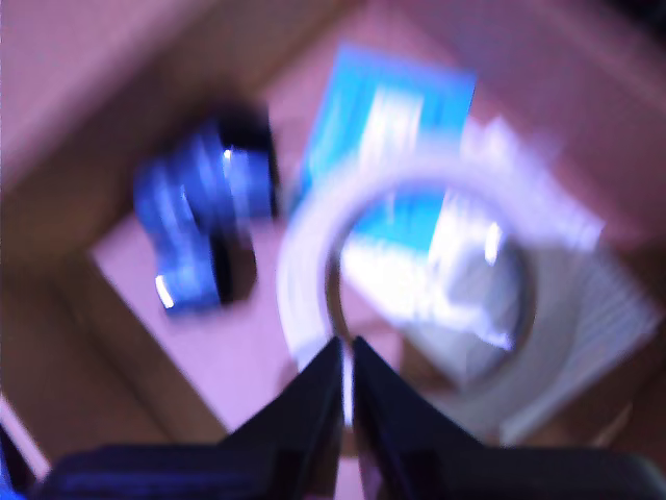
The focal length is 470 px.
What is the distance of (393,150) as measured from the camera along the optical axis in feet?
0.694

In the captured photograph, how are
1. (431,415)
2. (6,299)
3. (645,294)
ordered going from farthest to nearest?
(645,294) > (6,299) > (431,415)

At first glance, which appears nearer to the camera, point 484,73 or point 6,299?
point 6,299

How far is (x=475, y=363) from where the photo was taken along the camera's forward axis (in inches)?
7.82

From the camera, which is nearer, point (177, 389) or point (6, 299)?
point (6, 299)

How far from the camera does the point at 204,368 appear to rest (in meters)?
0.209

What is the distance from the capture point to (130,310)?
21.6cm

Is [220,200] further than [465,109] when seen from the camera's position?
No

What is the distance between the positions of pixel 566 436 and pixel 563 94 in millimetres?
136

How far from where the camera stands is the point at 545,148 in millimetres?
218

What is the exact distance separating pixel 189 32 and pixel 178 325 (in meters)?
0.122

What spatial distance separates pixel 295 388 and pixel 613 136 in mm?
158

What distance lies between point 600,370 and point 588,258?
47mm

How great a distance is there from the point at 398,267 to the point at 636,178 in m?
0.100

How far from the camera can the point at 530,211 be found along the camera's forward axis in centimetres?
21.2

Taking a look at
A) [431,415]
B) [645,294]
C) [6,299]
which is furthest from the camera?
[645,294]

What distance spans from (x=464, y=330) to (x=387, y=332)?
33 mm

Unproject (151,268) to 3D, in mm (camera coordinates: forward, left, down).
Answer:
(220, 87, 9)

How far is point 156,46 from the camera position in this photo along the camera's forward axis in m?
0.167

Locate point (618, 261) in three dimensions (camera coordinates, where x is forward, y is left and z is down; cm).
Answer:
(20.6, -12.1, 0.5)

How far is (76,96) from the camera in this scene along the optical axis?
0.161 meters

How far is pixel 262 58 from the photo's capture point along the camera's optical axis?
0.677ft

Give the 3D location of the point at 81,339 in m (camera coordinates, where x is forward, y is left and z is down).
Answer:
(0.203, 0.110, 0.038)
